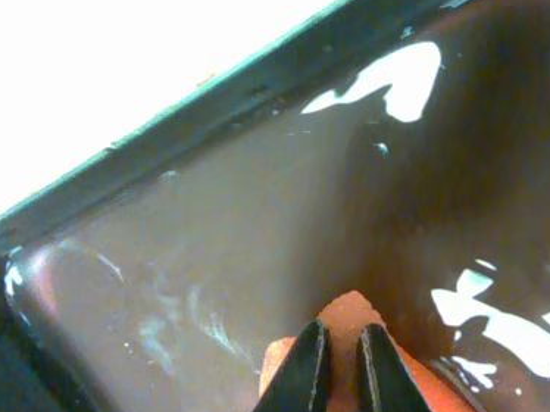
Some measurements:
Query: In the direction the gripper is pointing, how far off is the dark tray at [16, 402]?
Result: approx. 0.023m
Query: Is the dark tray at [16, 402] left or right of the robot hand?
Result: left
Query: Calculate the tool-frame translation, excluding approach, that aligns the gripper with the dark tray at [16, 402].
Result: 0.093m left, then 0.044m down
